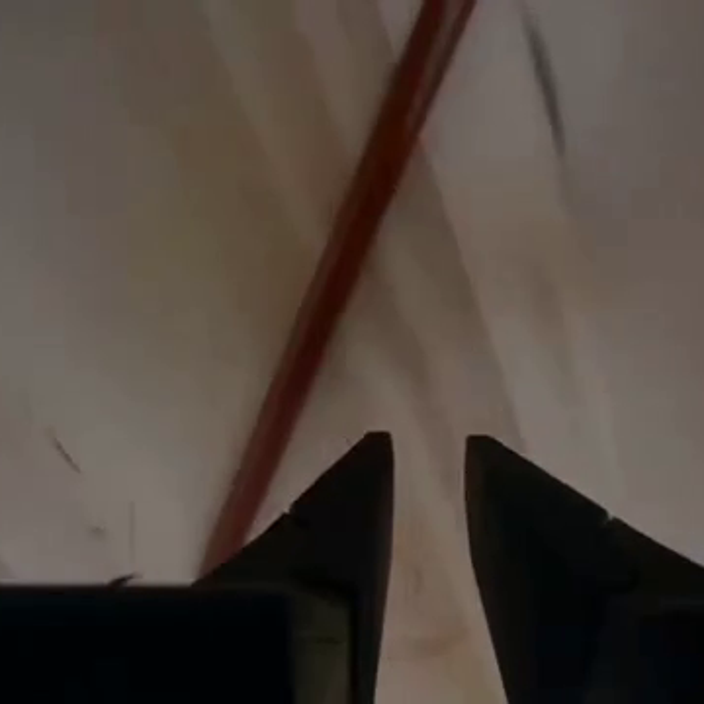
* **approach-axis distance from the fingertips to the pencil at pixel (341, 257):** 1.6 centimeters.
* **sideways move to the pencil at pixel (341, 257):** 1.7 centimeters to the left.
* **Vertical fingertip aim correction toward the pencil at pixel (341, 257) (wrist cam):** Up.
